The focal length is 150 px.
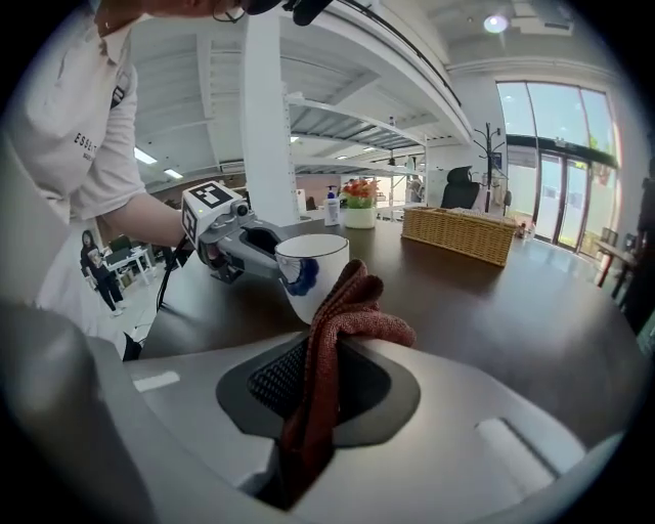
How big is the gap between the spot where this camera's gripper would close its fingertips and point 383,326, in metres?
0.047

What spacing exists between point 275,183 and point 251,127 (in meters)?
0.345

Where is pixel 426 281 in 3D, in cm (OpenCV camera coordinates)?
(17.3, 4.4, 23.8)

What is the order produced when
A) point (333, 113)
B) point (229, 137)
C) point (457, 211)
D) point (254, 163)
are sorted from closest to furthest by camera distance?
point (457, 211) < point (254, 163) < point (333, 113) < point (229, 137)

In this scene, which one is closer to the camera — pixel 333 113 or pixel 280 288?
pixel 280 288

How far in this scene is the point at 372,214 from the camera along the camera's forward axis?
572 mm

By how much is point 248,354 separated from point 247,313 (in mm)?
160

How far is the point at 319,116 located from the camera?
3.366 ft

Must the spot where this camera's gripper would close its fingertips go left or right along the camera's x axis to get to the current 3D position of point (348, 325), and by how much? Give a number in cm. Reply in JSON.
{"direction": "right", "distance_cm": 2.1}

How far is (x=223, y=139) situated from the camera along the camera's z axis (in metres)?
2.709

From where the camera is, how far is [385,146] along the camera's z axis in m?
1.950

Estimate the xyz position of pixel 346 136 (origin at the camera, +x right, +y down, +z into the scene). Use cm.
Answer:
(24.6, -144.2, 157.1)

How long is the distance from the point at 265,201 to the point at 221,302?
2.384 ft

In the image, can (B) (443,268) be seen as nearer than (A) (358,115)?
Yes

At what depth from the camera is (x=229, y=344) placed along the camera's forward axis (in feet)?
0.497

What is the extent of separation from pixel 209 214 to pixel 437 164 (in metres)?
5.918

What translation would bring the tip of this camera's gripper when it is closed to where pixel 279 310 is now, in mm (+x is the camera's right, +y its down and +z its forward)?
(-58, 23, 99)

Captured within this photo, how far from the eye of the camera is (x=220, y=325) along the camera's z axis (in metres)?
0.178

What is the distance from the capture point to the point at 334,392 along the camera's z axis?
0.083 m

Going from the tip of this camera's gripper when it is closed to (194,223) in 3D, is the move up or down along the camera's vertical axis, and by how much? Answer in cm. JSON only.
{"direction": "up", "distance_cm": 9.7}

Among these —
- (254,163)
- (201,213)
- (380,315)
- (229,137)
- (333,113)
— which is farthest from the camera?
(229,137)

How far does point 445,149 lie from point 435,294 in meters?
5.815

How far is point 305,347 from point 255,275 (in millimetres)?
252

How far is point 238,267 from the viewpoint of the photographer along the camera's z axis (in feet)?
0.647

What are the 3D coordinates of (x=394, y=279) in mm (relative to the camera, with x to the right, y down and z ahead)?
(120, 41, 256)

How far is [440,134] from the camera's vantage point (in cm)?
311.4

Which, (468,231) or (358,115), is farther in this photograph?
(358,115)
